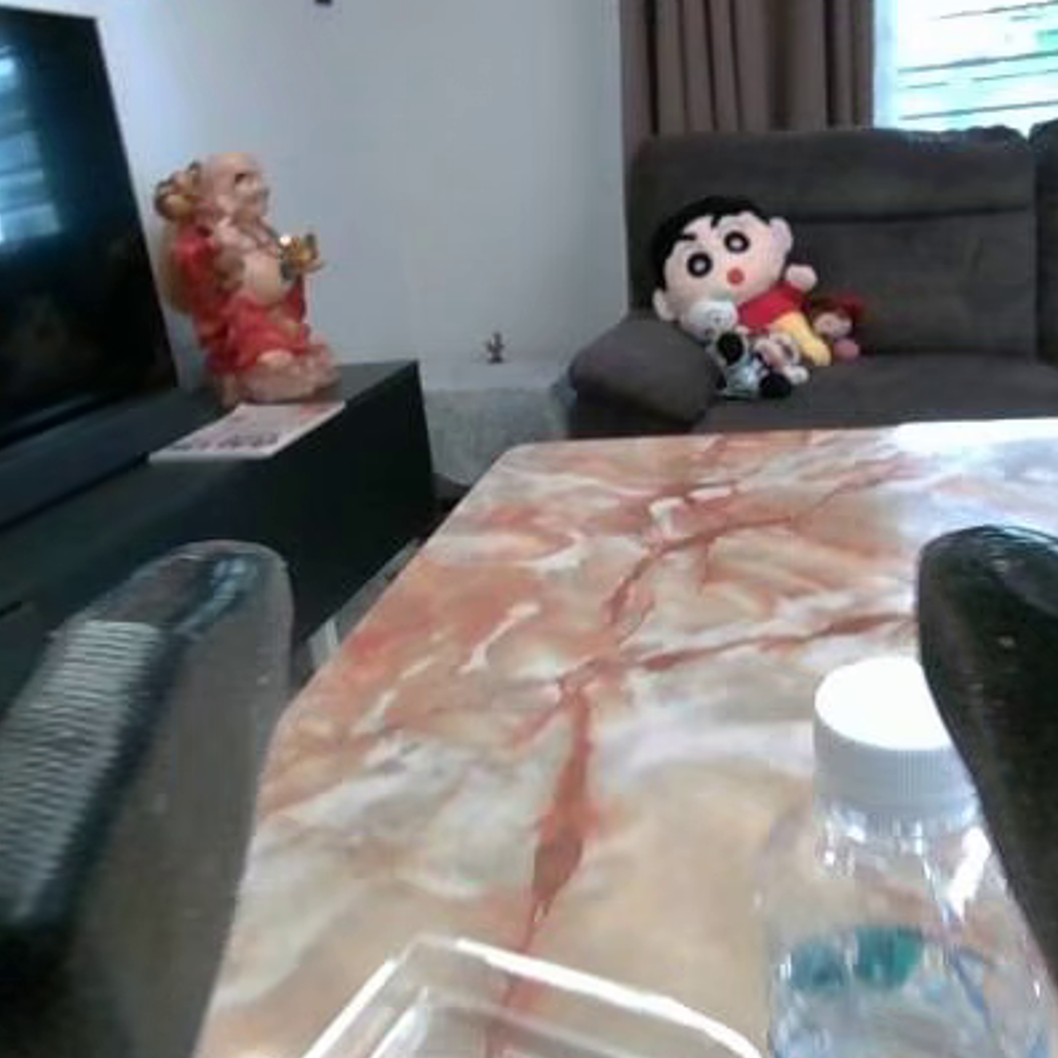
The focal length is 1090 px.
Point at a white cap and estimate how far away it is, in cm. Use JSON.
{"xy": [891, 762], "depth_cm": 18.6}
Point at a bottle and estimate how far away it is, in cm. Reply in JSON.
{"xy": [907, 1000], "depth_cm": 19.3}
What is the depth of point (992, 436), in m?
0.775
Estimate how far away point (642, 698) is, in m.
0.478
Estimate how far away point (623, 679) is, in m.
0.496
